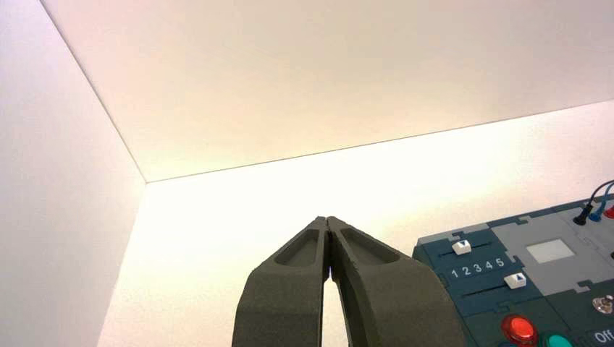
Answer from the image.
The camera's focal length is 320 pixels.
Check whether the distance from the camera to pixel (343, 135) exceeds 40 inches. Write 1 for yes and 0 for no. 0
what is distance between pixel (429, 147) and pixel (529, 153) approx. 7.9 inches
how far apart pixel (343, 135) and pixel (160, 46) approx. 15.5 inches
